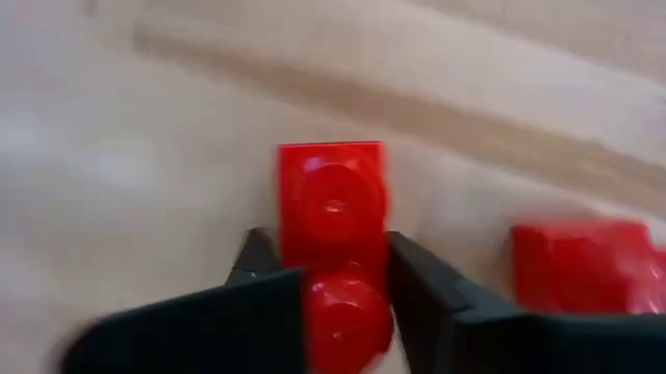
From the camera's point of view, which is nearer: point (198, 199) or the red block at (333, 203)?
The red block at (333, 203)
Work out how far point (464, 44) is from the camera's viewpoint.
4.4 inches
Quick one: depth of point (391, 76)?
4.4 inches
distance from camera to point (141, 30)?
4.3 inches
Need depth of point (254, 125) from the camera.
4.4 inches
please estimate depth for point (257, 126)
4.4 inches
